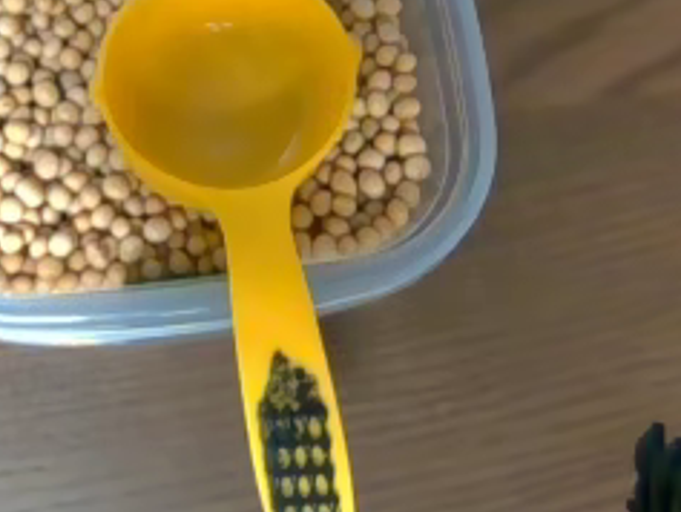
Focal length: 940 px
Quick one: depth of the spot at pixel (x=193, y=30)? Roughly is fine.
Answer:
Relative to the camera, the spot at pixel (x=193, y=30) sits at a depth of 245 mm.
Between the spot at pixel (x=481, y=447) and the small yellow plastic scoop at (x=228, y=90), which is nearer the lens?
Answer:
The small yellow plastic scoop at (x=228, y=90) and the spot at pixel (x=481, y=447) differ in depth, and the closer of them is the small yellow plastic scoop at (x=228, y=90).
How far is the spot at pixel (x=27, y=119) located from the small yellow plastic scoop at (x=228, y=90)? Roughly is fine.
Answer:
The direct distance between the spot at pixel (x=27, y=119) and the small yellow plastic scoop at (x=228, y=90) works out to 56 mm.
Measure how far the spot at pixel (x=415, y=317) and the spot at pixel (x=35, y=266) are from each other. Roughly is fine.
Answer:
The spot at pixel (x=35, y=266) lies at a distance from the spot at pixel (x=415, y=317) of about 130 mm.
